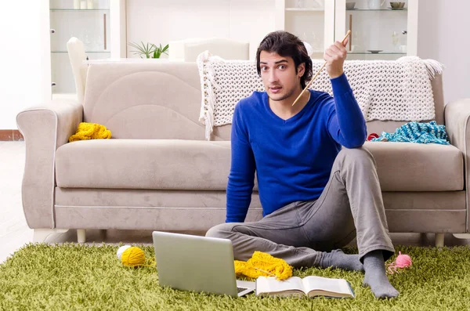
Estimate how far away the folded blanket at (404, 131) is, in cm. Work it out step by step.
Endpoints: (367, 138), (450, 142)
Real span: about 35.1 cm
Span in pixels = sqrt((450 - 367)^2 + (142 - 138)^2) = 83 px
Focal length: about 650 px
Distance from the camera = focal length * real span / span in pixels = 650 * 35.1 / 83 = 274.9 cm
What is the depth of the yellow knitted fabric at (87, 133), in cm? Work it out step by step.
Endpoints: (68, 137), (111, 134)
Real span: about 19.2 cm
Span in pixels = sqrt((111 - 68)^2 + (137 - 134)^2) = 43 px
Distance from the camera = focal length * real span / span in pixels = 650 * 19.2 / 43 = 290.2 cm
